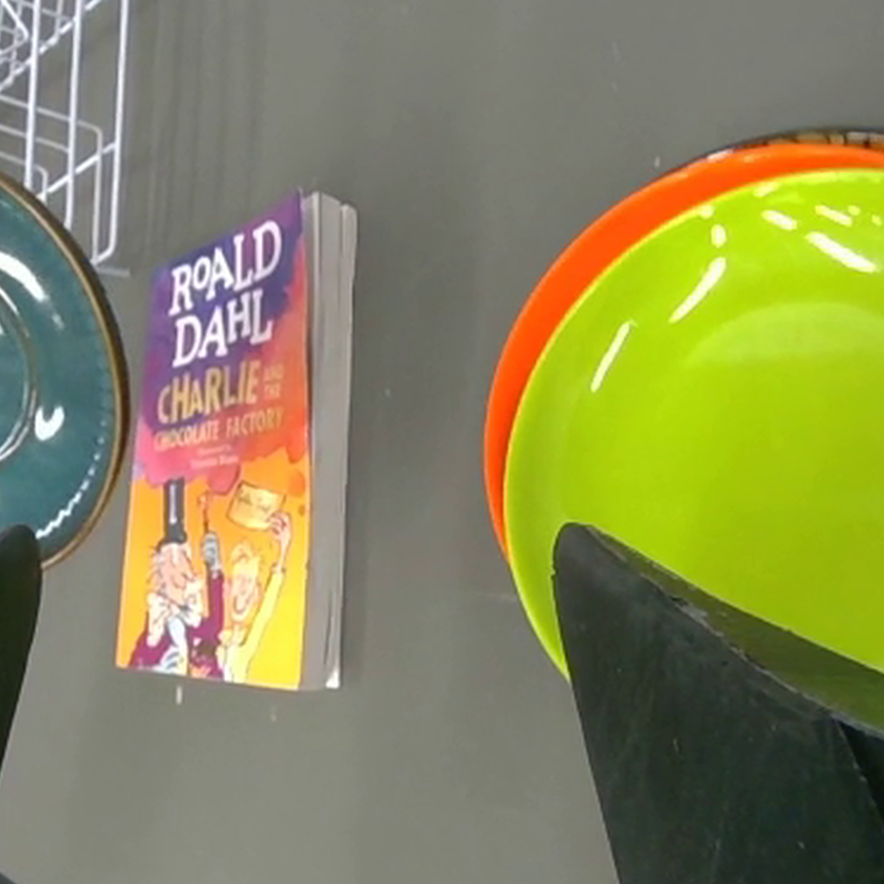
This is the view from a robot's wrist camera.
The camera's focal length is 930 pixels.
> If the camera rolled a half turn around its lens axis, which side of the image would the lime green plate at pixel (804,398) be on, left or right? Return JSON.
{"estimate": "left"}
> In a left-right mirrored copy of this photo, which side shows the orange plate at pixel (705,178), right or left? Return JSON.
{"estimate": "left"}
